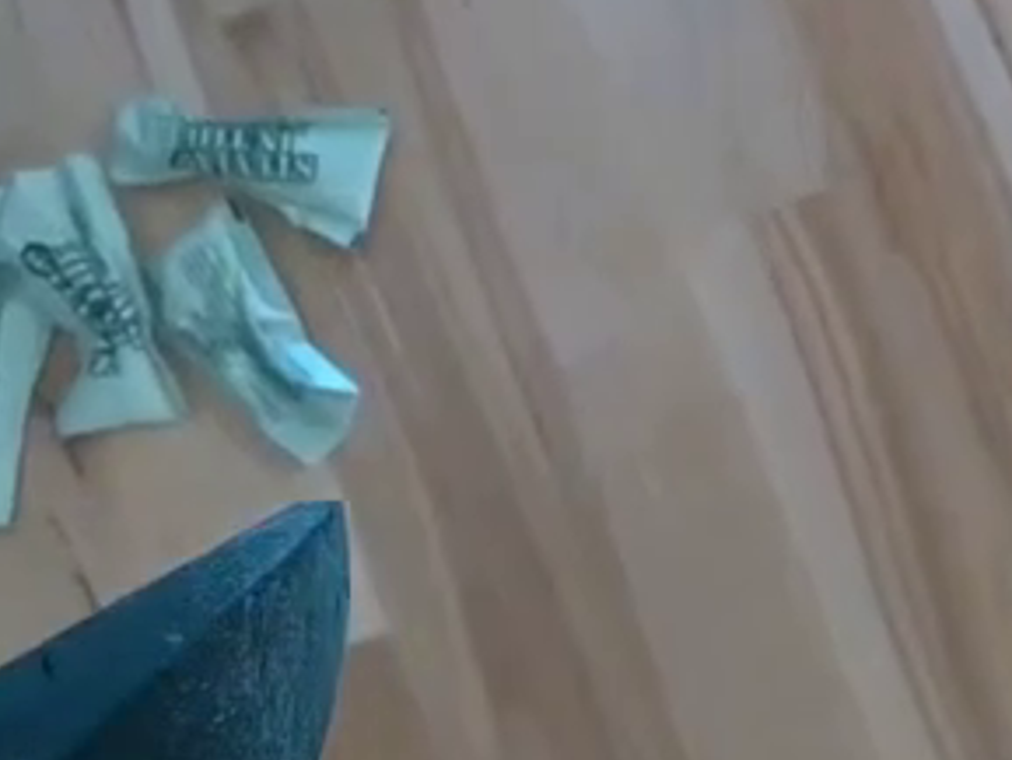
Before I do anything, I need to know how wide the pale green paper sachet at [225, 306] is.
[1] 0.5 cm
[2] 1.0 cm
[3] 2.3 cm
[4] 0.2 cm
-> [3]
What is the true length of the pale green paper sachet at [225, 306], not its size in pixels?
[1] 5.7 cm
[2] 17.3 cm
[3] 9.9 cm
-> [1]
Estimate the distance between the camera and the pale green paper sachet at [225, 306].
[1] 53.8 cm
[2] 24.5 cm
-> [2]
